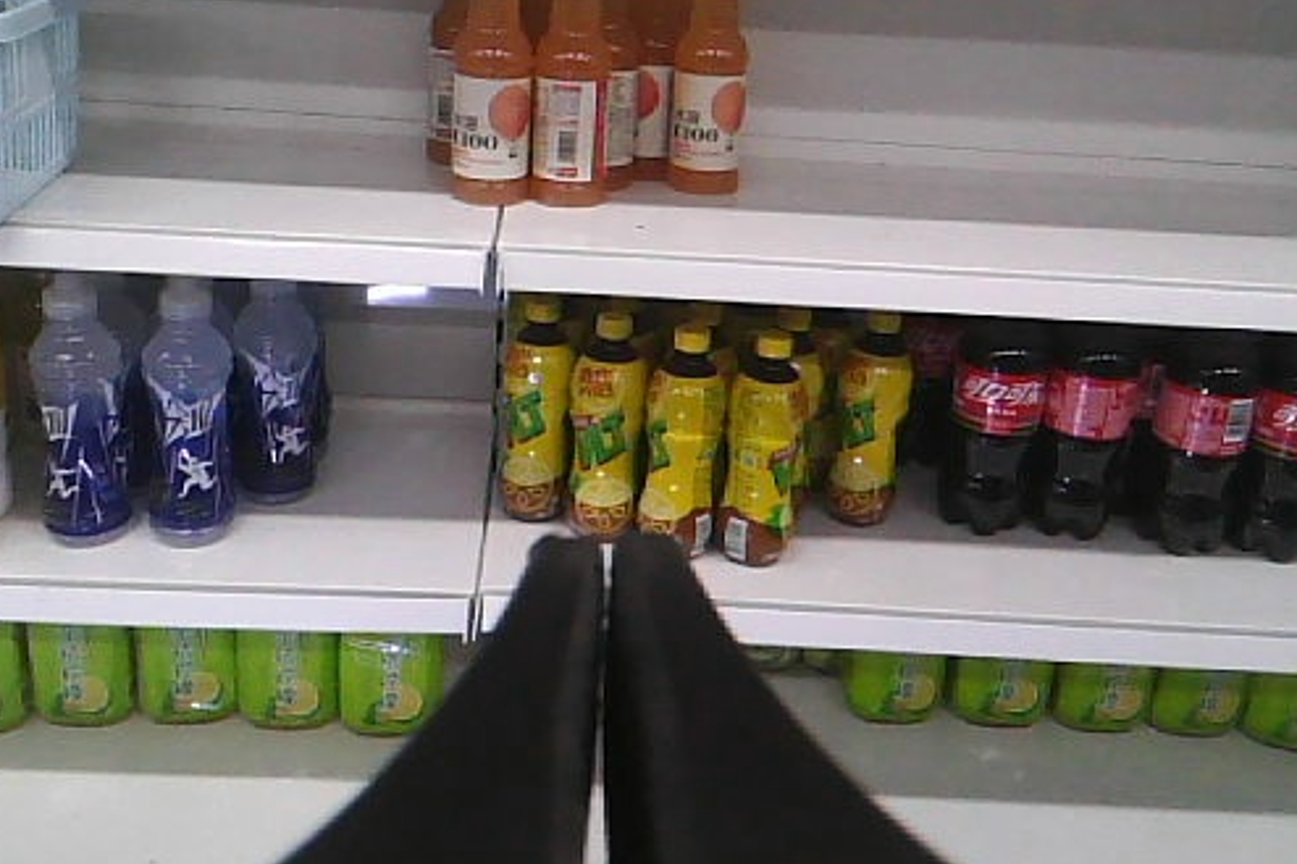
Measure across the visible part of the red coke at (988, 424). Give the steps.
Physical span ≈ 7.4 cm
Opposite edges: (952, 419), (1035, 432)
Apparent span = sqrt((1035 - 952)^2 + (432 - 419)^2) = 84 px
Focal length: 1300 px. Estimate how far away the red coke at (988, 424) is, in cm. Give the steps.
Distance from the camera = focal length * physical span / apparent span = 1300 * 7.4 / 84 = 114.5 cm
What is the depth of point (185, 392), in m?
1.063
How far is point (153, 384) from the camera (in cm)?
105.9
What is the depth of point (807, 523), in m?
1.196
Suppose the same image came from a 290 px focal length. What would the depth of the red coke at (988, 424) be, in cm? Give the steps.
Distance from the camera = focal length * physical span / apparent span = 290 * 7.4 / 84 = 25.5 cm
